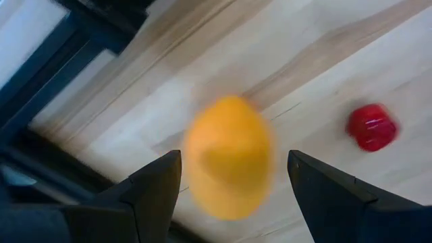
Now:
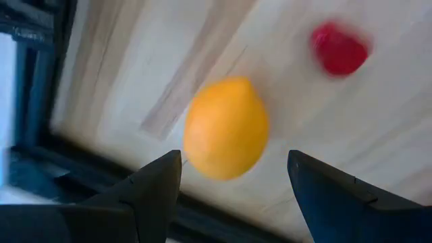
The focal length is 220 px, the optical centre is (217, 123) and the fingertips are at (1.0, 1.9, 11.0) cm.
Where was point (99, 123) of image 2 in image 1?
[101, 135]
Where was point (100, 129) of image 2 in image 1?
[99, 141]
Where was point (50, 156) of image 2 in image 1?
[19, 159]
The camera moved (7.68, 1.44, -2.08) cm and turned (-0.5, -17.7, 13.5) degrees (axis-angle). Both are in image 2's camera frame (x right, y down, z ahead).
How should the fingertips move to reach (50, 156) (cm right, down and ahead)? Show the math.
In image 1: (19, 159)
Lens distortion: small
With the camera's turn undone = (19, 159) rotated by (0.5, 17.7, -13.5) degrees = (128, 181)
Parallax in x = 128 - 50 = 78 px
Pixels from centre = 128 - 217 = -89 px
Depth = (focal length * move right - pixels from centre * move ahead) / parallax = (220 * 7.68 - (-89) * (-2.08)) / 78 = (1689.6 - 185.12) / 78 = 1504.48 / 78 = 19.3 cm
Right of the camera: about -14.9 cm
Down from the camera: about 3.0 cm
From the fingertips = (right, down, depth) - fingertips = (-14.9, 3.0, 19.3) - (1.0, 1.9, 11.0) = (-15.9, 1.1, 8.3) cm
If I closed now, would that point be between the fingertips? no
